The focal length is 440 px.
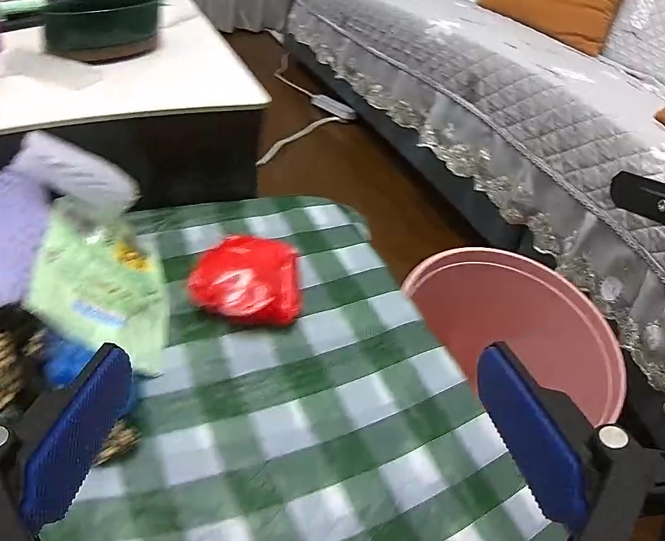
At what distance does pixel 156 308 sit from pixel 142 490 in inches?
4.96

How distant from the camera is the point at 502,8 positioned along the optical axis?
46.66 inches

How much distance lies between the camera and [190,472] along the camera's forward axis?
215 mm

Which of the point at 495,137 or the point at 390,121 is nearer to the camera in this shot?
the point at 495,137

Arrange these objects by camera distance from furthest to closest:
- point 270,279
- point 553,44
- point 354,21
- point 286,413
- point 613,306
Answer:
point 354,21, point 553,44, point 613,306, point 270,279, point 286,413

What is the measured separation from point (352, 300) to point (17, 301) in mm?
231

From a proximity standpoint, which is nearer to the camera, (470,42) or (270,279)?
(270,279)

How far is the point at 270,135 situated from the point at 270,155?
0.385 ft

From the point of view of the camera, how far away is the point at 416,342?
30.8 cm

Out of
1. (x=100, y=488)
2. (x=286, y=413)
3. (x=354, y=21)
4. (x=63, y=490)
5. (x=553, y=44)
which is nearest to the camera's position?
(x=63, y=490)

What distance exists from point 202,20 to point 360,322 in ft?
1.654

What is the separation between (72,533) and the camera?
16.8 centimetres

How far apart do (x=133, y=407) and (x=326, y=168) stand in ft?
2.985

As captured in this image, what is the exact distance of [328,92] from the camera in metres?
1.438

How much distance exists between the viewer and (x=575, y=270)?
0.648 meters

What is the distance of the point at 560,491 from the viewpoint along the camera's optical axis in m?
0.069

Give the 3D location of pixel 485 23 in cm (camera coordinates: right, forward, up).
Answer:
(40.6, 93.9, 62.1)

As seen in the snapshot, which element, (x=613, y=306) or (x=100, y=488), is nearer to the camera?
(x=100, y=488)

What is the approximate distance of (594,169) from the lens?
0.577 metres

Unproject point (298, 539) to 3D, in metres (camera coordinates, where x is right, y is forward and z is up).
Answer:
(-0.015, 0.200, -0.144)

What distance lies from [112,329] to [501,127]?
2.409ft

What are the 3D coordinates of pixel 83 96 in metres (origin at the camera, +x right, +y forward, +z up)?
(-0.209, 0.300, 0.142)

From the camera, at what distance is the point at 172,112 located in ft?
1.000
